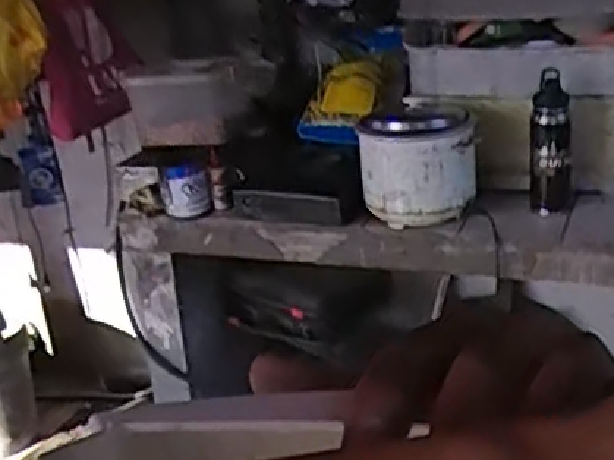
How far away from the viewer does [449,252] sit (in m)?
1.638

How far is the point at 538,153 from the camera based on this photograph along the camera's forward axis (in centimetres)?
158.8

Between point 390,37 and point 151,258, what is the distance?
0.764 metres

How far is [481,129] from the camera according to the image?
169.9 cm

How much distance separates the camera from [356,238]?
1674 millimetres

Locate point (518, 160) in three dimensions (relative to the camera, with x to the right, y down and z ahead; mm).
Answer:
(429, -142, 1728)

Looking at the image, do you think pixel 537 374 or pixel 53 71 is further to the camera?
pixel 53 71

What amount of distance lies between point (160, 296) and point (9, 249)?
923 mm

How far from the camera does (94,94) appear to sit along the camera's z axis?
2.134m

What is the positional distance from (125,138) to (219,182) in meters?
0.699

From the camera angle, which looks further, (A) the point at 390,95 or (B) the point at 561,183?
(A) the point at 390,95

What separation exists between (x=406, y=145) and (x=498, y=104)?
250 millimetres

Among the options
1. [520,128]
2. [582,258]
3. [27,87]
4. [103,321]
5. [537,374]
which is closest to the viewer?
[537,374]

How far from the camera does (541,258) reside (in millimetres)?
1518

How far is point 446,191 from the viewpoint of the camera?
62.33 inches

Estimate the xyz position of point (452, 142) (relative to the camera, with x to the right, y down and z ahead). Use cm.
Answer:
(26.4, -15.9, 155.0)

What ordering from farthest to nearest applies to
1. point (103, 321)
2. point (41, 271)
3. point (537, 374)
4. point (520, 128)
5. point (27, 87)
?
point (103, 321) > point (41, 271) > point (27, 87) > point (520, 128) > point (537, 374)

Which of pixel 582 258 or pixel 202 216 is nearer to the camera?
pixel 582 258

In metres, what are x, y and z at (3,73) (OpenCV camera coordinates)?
(-0.651, -0.336, 1.897)

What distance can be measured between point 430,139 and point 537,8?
40.7cm

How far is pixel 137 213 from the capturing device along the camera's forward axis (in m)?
1.843

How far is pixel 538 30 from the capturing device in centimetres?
172.1

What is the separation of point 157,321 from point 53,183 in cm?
38.8
